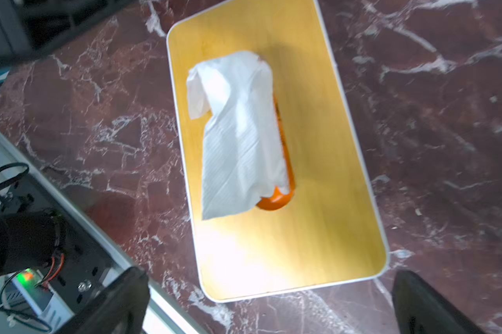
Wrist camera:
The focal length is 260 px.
You're trying to reach the tissue paper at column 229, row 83. Move left or right? To grasp the tissue paper, the jaws have to slide left.
Where does the tissue paper lie vertically with respect to the gripper's line of approach, according to the wrist camera? To bring the jaws onto the tissue paper vertically in the wrist view, the gripper should travel 1.8 inches up.
How far forward along the tool axis does the tissue paper sit relative to the gripper's fingertips? The approach depth from the fingertips to the tissue paper is about 3.2 inches.
